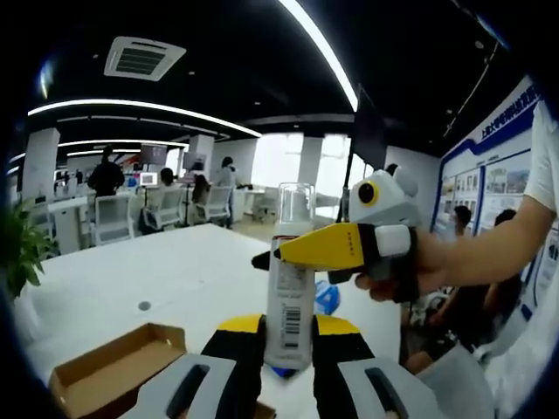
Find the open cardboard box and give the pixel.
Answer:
(109, 371)

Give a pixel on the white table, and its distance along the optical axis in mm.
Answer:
(175, 271), 562 mm

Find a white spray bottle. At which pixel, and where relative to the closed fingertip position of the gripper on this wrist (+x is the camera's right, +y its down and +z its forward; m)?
(289, 292), offset (0.003, -0.015, -0.024)

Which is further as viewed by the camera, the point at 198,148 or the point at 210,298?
the point at 198,148

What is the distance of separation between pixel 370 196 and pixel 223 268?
604 mm

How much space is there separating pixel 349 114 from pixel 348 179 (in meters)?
3.057

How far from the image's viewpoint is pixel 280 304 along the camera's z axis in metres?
0.098

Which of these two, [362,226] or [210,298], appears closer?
[362,226]

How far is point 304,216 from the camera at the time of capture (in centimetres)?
12.0

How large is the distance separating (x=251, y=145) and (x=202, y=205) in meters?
3.307

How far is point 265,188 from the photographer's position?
483.1 cm

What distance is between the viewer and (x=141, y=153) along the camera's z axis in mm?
2012

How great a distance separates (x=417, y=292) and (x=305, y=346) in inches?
6.38

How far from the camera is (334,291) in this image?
510 mm

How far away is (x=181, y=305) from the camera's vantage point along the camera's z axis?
1.345ft

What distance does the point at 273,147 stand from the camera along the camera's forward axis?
16.274 feet

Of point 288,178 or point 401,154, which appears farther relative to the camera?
point 288,178

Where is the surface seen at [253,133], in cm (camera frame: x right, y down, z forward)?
(-104.6, -287.7, 495.7)

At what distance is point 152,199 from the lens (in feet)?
6.527

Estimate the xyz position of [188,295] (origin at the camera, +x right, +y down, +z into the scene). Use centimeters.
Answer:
(-29.1, 19.0, 45.6)
